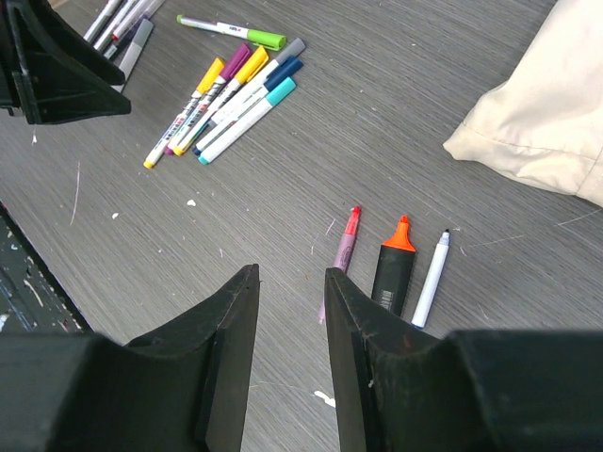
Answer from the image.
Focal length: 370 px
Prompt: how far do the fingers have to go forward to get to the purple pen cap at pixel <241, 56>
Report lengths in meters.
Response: 0.293 m

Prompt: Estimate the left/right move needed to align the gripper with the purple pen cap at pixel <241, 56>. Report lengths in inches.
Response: Left 2.1 in

